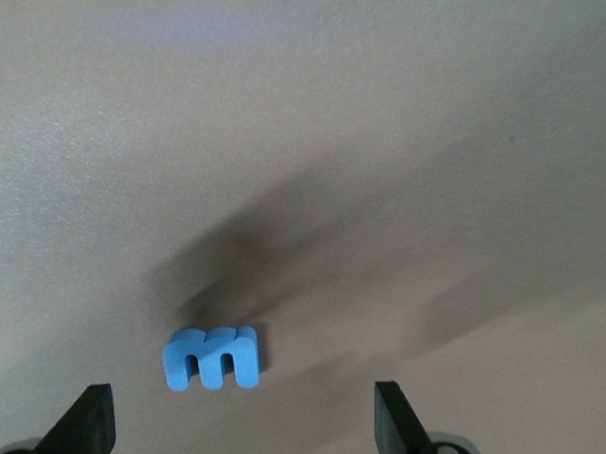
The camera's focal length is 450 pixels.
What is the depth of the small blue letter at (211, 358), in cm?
17.2
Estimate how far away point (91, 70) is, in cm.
14.3
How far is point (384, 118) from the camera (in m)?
0.146
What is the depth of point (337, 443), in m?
0.194
